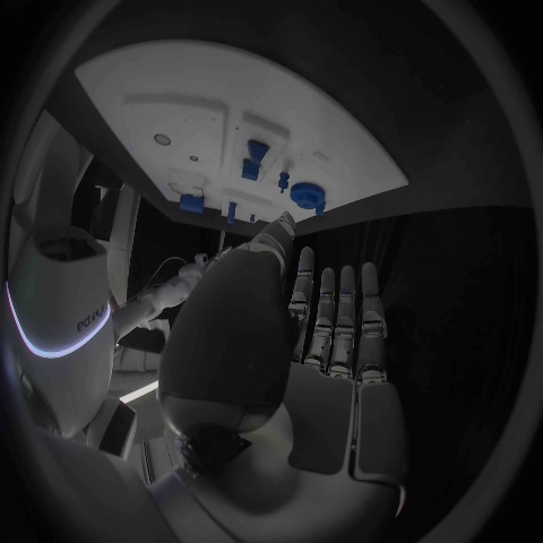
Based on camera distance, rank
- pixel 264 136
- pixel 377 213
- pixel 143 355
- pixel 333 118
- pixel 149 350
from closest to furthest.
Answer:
pixel 333 118 < pixel 264 136 < pixel 377 213 < pixel 149 350 < pixel 143 355

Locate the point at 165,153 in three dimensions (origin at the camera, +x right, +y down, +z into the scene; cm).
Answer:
(-15.0, -13.3, 15.7)

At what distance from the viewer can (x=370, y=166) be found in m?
0.15

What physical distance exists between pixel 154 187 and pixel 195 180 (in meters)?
0.18

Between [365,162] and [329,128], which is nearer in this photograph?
[329,128]

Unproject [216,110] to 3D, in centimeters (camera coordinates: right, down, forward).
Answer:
(-5.3, -12.0, 10.5)

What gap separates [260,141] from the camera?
0.466ft

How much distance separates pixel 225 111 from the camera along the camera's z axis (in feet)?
0.36

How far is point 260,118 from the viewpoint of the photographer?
0.12m

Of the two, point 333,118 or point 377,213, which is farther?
point 377,213

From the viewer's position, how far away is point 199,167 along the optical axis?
209mm

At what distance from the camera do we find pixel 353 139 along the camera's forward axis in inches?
4.71

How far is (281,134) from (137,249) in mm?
1760

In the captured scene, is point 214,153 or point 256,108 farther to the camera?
point 214,153

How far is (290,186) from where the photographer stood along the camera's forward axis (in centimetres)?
24.2

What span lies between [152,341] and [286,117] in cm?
171.6

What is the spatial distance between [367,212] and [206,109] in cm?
29.3

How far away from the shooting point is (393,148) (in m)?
0.11

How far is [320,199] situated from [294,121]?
135 mm

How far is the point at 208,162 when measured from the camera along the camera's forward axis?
18.3 centimetres

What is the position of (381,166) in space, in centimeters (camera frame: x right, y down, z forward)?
(12.9, -10.1, 13.9)

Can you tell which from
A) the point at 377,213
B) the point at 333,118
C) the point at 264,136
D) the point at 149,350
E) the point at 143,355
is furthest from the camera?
the point at 143,355

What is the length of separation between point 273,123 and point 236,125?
0.04 metres
